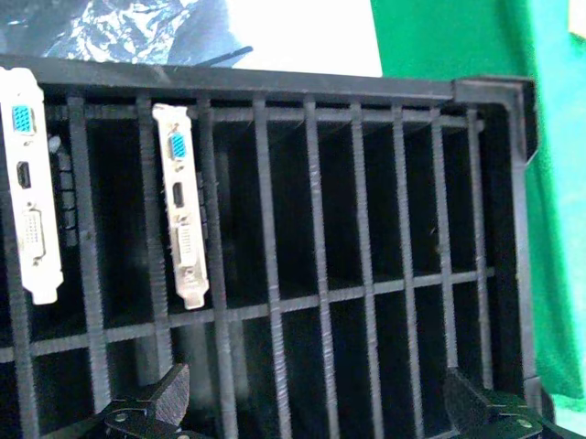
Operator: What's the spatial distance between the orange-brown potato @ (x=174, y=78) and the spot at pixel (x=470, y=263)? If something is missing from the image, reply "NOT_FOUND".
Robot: NOT_FOUND
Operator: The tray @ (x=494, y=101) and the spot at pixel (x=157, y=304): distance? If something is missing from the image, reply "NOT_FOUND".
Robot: My estimate is 30.4cm.
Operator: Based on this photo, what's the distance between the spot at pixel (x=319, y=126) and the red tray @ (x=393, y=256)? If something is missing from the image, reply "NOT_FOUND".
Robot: NOT_FOUND
